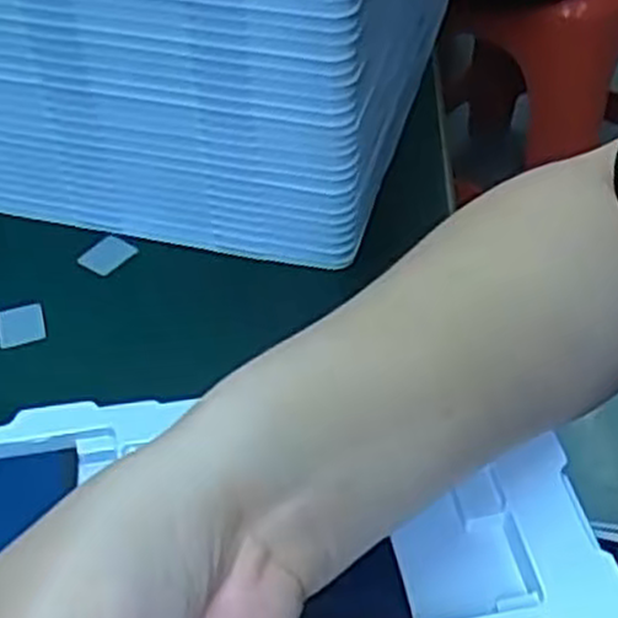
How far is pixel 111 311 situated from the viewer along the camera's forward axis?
447 mm

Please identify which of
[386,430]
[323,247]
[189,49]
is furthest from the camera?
[323,247]

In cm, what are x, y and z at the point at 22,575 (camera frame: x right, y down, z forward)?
(-5.9, 5.5, 19.3)

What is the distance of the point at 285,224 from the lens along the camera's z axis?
43.2cm

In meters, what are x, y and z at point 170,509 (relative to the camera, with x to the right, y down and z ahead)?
(-0.031, 0.045, 0.207)

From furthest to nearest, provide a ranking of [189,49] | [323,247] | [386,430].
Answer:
[323,247], [189,49], [386,430]

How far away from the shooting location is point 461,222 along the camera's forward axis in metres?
0.340

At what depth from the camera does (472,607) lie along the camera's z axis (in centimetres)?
29.7

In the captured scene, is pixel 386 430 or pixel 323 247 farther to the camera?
pixel 323 247

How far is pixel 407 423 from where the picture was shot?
0.254 metres

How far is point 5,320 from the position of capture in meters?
0.429

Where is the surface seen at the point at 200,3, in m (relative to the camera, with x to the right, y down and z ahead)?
(-0.042, -0.120, 0.361)

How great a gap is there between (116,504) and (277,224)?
9.63 inches

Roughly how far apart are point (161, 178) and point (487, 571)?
0.236 metres

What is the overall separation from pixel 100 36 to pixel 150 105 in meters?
0.035

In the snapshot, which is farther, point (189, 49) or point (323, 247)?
point (323, 247)

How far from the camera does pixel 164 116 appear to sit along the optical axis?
407mm

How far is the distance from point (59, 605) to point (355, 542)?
0.086 m

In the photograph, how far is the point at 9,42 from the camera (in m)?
0.405

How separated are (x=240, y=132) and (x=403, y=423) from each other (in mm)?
193

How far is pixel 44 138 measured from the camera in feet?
1.447

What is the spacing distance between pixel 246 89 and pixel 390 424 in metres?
0.190
